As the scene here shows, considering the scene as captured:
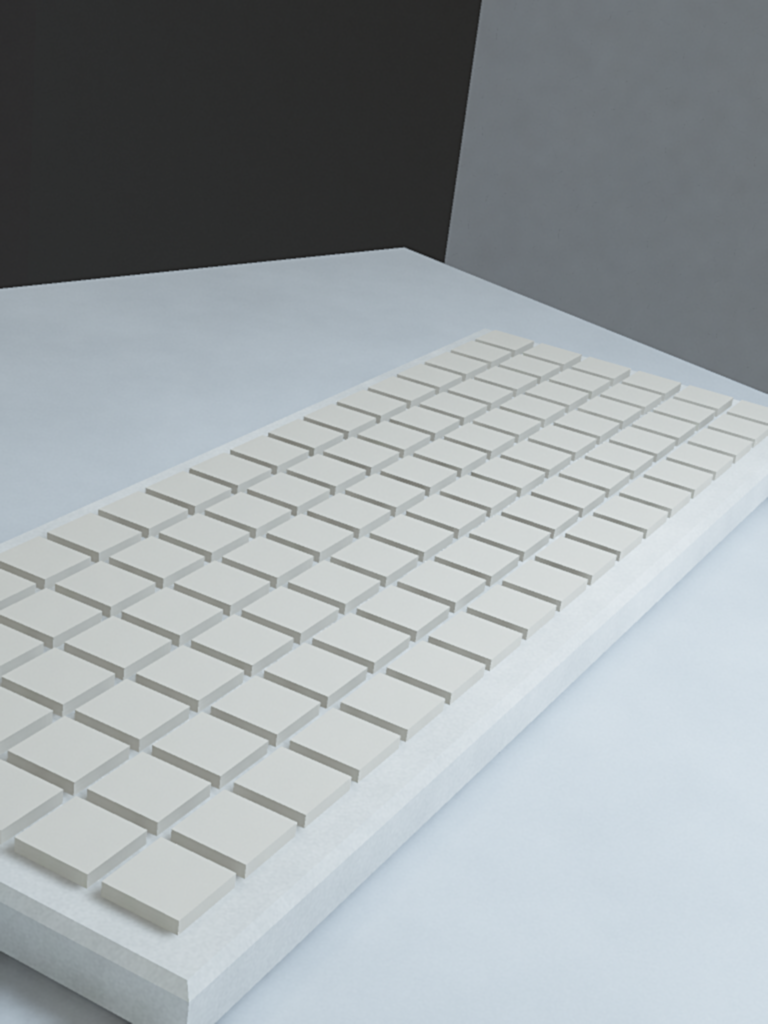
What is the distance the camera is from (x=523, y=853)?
12.27 inches

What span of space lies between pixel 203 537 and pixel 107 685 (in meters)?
0.072

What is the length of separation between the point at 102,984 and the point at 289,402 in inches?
11.74

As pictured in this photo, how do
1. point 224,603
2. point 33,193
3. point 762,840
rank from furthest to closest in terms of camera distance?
point 33,193
point 224,603
point 762,840

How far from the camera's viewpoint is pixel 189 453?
47.8cm

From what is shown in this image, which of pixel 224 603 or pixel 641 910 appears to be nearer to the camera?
pixel 641 910

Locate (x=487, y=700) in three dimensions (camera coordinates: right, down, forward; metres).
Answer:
(0.022, 0.040, 0.337)

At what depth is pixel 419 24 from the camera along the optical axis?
1424mm

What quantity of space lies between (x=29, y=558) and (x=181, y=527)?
0.041 metres

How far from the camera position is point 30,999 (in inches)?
10.15

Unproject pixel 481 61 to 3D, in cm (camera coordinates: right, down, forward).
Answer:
(15.6, -72.1, 251.6)

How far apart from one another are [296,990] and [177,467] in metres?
0.193

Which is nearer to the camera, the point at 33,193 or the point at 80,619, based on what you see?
the point at 80,619

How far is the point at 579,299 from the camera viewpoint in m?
2.696

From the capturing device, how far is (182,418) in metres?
0.504

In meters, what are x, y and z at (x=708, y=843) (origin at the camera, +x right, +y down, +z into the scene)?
(0.067, 0.068, 0.323)

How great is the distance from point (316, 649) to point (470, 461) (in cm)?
12.7

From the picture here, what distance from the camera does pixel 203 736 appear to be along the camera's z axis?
30.5 cm

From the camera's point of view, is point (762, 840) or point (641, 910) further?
point (762, 840)

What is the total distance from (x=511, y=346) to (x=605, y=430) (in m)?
0.080

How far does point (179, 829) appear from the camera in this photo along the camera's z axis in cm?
27.7

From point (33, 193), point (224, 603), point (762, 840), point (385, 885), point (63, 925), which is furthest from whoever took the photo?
point (33, 193)

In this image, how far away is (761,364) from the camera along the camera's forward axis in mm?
2775
